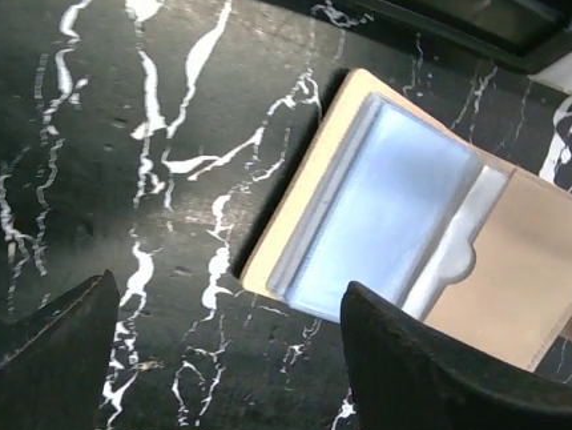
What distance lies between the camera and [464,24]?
0.651ft

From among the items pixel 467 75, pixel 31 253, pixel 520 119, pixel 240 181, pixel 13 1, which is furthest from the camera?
pixel 520 119

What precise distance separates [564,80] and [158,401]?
22.2 centimetres

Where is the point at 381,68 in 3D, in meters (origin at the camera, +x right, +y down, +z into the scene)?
(0.040, -0.062, 0.229)

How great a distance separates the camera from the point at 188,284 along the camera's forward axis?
0.729 ft

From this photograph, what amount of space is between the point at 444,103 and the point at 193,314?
0.149 metres

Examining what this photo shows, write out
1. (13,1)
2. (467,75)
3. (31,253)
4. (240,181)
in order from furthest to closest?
(467,75) → (240,181) → (31,253) → (13,1)

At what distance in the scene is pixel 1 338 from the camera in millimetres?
94

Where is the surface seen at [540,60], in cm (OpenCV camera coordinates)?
(9.9, -6.0, 21.4)

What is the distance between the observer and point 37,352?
0.295 feet

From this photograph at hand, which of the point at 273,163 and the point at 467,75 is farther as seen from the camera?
the point at 467,75

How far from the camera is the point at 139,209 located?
0.669ft

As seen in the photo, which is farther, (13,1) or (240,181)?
(240,181)

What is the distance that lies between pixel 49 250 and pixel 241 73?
0.334 feet

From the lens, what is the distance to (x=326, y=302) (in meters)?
0.238

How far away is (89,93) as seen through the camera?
184 mm

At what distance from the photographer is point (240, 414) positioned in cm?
25.4

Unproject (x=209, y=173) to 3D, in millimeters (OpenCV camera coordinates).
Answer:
(-31, -17, 212)

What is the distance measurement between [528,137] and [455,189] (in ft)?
0.183

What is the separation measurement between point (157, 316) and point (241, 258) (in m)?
0.044

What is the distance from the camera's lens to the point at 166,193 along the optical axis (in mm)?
207

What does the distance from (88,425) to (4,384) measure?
0.050 meters

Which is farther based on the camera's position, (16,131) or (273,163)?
(273,163)
